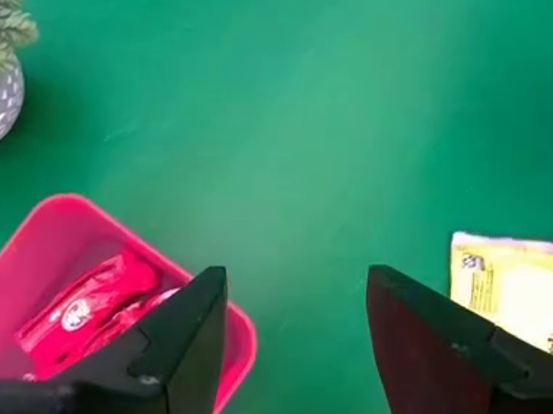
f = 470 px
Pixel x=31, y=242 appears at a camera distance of 22.2 cm.
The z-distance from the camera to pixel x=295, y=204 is 29.3 cm.
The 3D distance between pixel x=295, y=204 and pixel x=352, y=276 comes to 5.4 cm.
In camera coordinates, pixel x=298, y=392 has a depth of 26.7 cm.
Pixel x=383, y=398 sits 26.8 cm from the camera.
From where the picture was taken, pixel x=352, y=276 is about 28.4 cm away.
